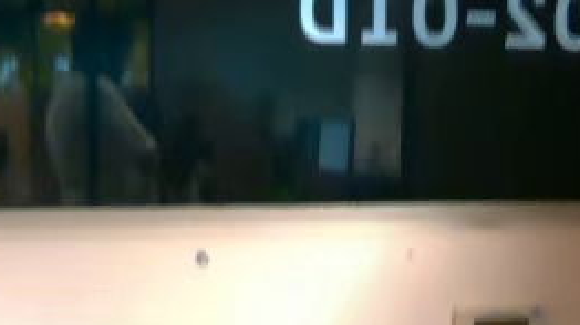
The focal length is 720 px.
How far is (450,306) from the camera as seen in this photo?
3.152 ft

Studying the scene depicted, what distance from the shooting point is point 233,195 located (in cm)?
94.4

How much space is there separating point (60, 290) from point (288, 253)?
0.958ft

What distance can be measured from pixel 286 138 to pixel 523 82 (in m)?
0.341

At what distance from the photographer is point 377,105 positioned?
97.1cm

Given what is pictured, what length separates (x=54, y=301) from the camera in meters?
0.896

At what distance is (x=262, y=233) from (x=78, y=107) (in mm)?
283

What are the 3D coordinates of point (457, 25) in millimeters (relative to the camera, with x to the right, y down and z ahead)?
(227, -186, 983)

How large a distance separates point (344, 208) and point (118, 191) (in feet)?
0.977

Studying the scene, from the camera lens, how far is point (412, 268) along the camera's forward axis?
37.42 inches

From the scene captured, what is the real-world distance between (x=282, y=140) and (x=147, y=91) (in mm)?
186

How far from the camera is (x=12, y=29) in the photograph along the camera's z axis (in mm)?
893

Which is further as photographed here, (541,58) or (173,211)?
(541,58)

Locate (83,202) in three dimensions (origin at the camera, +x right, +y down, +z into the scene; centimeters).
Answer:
(-26.4, 5.1, 91.4)

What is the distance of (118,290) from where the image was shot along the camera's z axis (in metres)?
0.904

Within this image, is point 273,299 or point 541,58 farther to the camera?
point 541,58

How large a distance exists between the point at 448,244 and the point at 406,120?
0.175 m

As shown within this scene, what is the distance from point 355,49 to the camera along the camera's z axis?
37.89 inches

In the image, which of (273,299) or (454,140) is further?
(454,140)

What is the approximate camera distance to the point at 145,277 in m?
0.908

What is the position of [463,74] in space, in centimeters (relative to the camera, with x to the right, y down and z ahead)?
(23.7, -12.0, 98.7)
